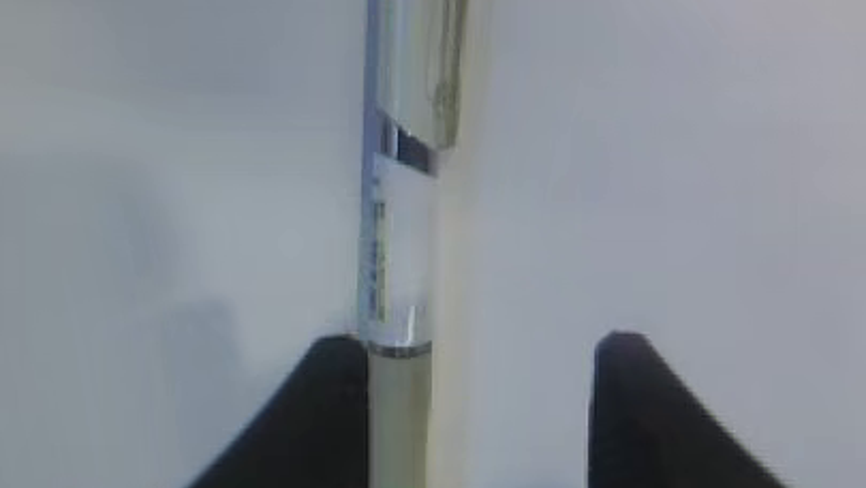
From the fingertips, how far forward (along the gripper axis) is the pen? (in inches) Just the number.
2.5

L/R offset to the pen from the tips? (in inches)
left by 0.5

